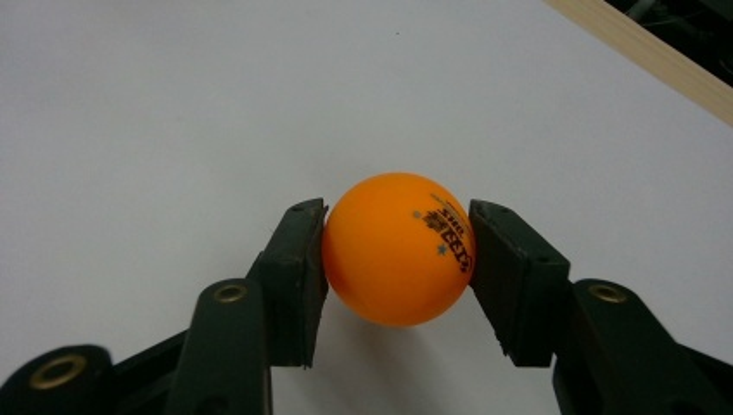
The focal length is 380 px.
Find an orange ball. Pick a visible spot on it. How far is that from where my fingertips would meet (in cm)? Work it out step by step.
Where the fingertips would meet: pixel (395, 235), depth ≈ 11.2 cm
Orange ball: pixel (398, 236), depth ≈ 7.9 cm
Forward = object depth - fingertip depth = 7.9 - 11.2 = -3.3 cm
Right of the fingertips ≈ -0.2 cm
Down from the fingertips ≈ -0.2 cm
Distance = √(forward² + right² + down²) = √((-3.3)² + (-0.2)² + (-0.2)²) = 3.3 cm
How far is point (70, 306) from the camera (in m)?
0.120
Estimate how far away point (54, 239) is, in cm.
12.9
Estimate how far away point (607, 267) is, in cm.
16.3
